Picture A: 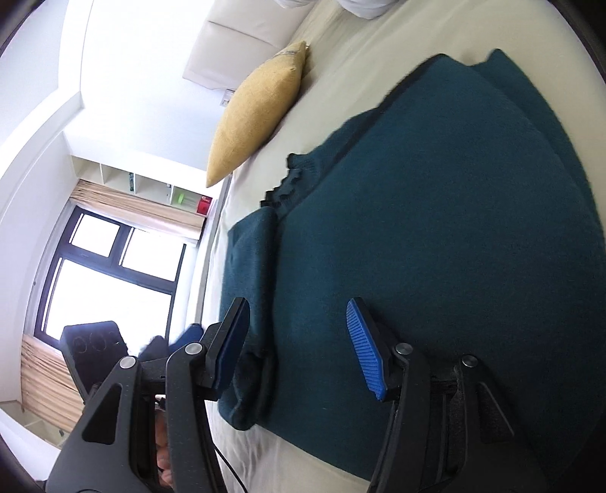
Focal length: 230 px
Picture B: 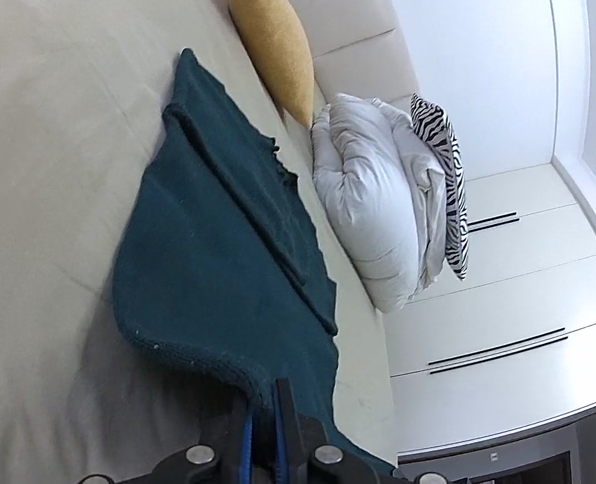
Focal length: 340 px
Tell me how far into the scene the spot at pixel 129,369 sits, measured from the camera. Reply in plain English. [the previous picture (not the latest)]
Its depth is about 0.06 meters.
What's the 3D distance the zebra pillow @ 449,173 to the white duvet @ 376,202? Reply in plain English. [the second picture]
Roughly 0.26 meters in a straight line.
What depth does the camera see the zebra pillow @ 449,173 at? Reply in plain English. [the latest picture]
It's roughly 0.91 meters from the lens.
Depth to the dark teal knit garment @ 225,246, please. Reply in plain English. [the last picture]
That's 0.33 meters.
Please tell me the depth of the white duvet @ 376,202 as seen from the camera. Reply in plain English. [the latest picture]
Maybe 0.86 meters.
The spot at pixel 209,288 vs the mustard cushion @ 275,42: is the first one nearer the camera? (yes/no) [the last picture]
yes
